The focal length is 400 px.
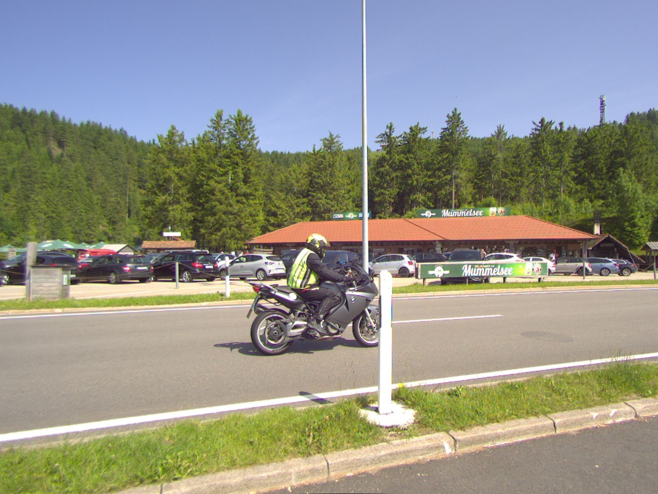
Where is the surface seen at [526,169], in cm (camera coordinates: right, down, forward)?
(3893, -1466, 7831)

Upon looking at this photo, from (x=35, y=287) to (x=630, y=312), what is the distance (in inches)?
561

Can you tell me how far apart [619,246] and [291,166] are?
52066 mm

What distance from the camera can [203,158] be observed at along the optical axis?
5534cm

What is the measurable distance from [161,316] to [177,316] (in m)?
0.30

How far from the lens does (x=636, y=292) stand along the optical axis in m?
12.9

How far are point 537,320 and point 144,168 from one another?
60305mm

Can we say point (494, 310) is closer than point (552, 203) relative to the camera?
Yes

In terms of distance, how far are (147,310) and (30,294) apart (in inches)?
132

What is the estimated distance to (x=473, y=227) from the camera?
45.6 meters

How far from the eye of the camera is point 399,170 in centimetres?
7522

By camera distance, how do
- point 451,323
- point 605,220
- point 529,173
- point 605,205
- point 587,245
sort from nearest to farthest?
point 451,323
point 587,245
point 605,220
point 605,205
point 529,173

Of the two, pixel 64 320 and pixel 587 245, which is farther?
pixel 587 245

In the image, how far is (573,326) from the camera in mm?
7399

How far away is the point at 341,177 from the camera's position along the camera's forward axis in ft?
236

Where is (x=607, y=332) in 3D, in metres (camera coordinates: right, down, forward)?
(4.83, 1.42, 6.81)

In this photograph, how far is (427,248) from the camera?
52.3m

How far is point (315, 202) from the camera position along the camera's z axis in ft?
242

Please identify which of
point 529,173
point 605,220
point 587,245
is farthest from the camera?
point 529,173

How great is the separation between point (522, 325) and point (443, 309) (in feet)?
6.84

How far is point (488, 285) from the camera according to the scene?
44.8 ft

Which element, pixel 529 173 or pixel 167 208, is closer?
pixel 167 208

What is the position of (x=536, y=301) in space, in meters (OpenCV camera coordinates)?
(5.60, 1.42, 10.70)
